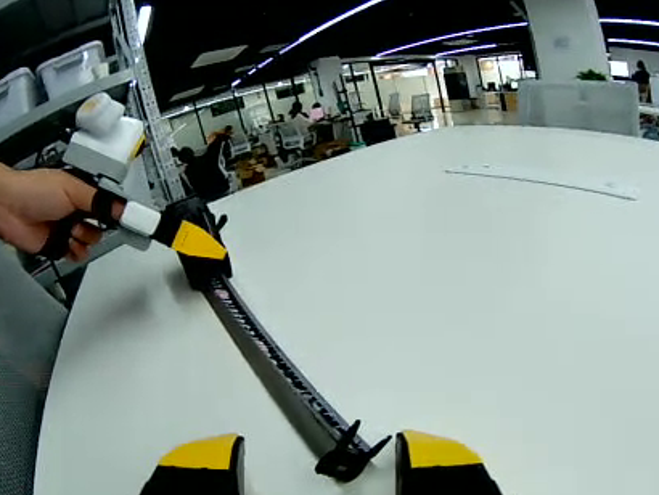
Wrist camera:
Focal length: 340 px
Depth estimate for the surface at 386,196, please. Measure in cm. Answer in JSON.
=> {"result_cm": 44.3}
i need the depth for the surface at 614,262
Measure in cm. Answer in JSON.
=> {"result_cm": 18.6}
Report the point-to-point distance between the surface at 386,196 and the surface at 614,262. Measure in cm. Answer in JSON.
=> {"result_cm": 30.0}
Compute the depth of the surface at 368,61 in camera coordinates. Measure in cm. Answer in JSON.
=> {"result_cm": 537.4}
